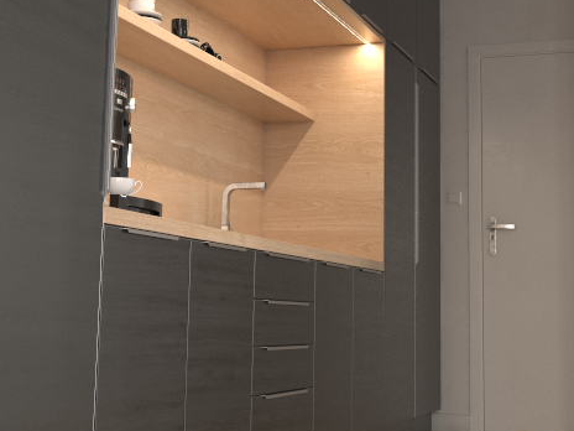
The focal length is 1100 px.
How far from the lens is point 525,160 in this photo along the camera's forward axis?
20.1 ft

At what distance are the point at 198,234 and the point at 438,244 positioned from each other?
3.21m

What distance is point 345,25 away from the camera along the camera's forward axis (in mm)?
4859

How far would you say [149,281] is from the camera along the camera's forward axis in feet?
9.39

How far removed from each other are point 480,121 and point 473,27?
0.55 metres

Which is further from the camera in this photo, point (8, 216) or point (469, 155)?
point (469, 155)

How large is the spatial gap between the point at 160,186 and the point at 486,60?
2.68 m

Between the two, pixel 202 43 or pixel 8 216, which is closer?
pixel 8 216

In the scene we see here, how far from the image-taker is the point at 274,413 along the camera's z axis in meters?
3.72

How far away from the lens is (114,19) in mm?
2673

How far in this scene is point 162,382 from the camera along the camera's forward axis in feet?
9.63

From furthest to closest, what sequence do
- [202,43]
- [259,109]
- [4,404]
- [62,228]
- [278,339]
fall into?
[259,109] > [202,43] > [278,339] > [62,228] > [4,404]

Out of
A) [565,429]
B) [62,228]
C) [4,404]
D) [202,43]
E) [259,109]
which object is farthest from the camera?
[565,429]

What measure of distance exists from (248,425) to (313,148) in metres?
2.01

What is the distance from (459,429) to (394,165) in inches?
65.4

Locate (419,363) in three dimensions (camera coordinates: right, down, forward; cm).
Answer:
(67, 74, 571)

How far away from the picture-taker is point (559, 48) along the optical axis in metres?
6.10

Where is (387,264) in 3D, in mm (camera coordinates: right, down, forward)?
(461, 222, 5147)

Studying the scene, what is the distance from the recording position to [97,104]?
2603mm

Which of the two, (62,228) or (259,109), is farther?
(259,109)

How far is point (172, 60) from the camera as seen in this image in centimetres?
400

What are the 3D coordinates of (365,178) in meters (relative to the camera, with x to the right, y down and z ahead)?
(0.36, -0.17, 5.14)

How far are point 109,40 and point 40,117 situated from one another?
378 mm
